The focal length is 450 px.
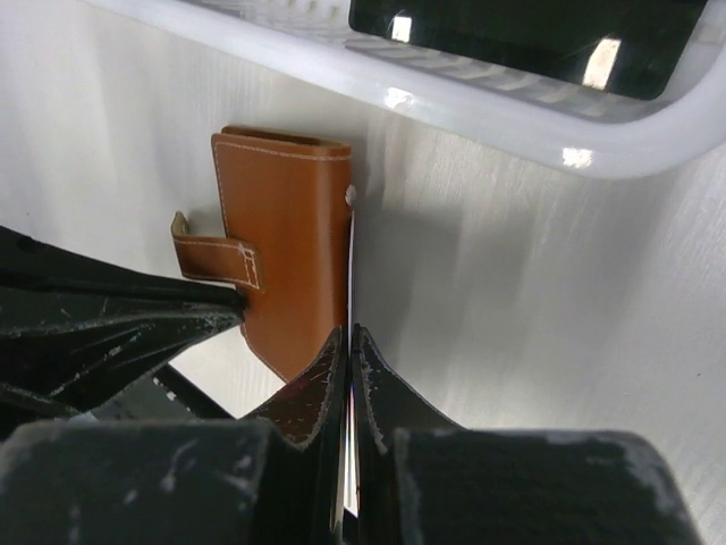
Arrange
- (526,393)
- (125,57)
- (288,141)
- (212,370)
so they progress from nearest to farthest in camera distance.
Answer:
(526,393)
(288,141)
(125,57)
(212,370)

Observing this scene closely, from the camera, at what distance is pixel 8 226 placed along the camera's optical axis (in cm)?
42.7

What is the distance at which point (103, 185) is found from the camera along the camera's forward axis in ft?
0.91

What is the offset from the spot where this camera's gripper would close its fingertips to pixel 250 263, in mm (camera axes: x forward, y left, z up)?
(32, 42, 25)

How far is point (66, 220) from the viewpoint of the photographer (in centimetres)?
33.3

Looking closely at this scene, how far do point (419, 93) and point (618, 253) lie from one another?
67mm

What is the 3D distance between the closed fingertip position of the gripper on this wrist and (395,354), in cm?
3.0

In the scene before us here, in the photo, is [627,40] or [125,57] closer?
[627,40]

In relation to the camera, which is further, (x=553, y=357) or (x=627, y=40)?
(x=553, y=357)

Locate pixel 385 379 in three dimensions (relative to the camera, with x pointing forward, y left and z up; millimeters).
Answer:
(98, -5, -23)

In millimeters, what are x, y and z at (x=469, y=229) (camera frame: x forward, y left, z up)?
(137, -33, 14)

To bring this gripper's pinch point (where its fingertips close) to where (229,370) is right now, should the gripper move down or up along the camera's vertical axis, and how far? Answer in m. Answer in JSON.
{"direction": "down", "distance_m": 0.034}

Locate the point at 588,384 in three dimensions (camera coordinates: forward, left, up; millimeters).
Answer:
(130, -66, -32)

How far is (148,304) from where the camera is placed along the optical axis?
0.565 ft

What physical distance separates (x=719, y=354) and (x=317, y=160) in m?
0.12

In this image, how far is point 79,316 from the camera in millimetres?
157

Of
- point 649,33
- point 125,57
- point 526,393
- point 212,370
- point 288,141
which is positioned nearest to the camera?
point 649,33

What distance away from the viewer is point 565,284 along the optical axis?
125 millimetres

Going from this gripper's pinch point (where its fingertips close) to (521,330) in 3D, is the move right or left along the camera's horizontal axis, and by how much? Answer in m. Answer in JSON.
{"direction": "right", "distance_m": 0.053}

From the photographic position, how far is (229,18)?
0.12 m

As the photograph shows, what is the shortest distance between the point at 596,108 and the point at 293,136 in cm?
10.2

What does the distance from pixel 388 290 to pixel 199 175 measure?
4.50 inches

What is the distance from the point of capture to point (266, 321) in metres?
0.19

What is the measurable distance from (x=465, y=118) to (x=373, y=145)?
0.217 ft

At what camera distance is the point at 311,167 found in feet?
0.46

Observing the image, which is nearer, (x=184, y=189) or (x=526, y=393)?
(x=526, y=393)

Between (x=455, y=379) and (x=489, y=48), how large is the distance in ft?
0.35
